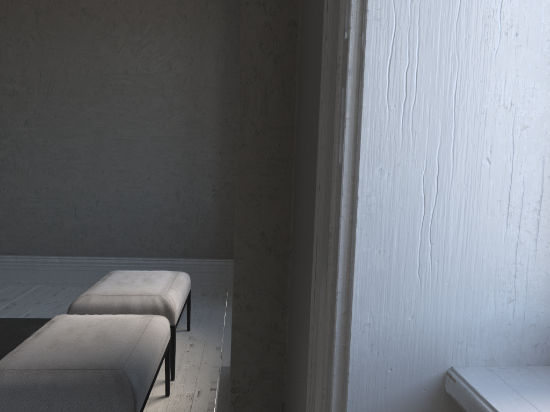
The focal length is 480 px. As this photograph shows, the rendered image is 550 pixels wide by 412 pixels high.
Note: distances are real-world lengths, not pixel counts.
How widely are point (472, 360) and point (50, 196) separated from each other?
4506 millimetres

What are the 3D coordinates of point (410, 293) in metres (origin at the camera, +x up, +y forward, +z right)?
(-0.14, 0.76, 0.18)

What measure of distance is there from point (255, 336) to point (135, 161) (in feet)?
10.8

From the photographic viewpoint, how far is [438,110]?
2.42ft

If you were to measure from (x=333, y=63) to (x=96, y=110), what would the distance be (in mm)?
4144

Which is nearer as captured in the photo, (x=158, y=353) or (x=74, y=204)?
(x=158, y=353)

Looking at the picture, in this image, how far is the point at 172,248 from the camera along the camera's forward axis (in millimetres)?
4622

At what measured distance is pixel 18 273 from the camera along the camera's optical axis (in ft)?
14.7

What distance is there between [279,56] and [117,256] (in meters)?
3.54

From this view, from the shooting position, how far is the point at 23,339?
2.41 m

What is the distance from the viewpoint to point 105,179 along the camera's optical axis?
4.50m

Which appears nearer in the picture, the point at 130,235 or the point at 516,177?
the point at 516,177

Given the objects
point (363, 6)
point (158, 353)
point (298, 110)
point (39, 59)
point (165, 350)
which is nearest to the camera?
point (363, 6)

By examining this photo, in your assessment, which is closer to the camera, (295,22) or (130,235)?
(295,22)

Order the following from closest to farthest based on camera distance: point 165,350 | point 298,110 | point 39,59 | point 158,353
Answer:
point 298,110, point 158,353, point 165,350, point 39,59

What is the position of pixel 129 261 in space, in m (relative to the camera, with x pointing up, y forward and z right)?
(-0.53, 4.54, -1.58)

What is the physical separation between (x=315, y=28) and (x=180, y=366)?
2274 millimetres

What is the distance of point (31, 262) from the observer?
14.6ft

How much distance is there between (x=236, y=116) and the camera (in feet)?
15.0

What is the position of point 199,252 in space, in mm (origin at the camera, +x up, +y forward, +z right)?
(-455, 4654, -939)

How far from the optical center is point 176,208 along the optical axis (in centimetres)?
459

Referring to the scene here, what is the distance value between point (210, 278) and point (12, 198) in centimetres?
198

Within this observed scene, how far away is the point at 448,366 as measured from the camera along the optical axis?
2.55ft
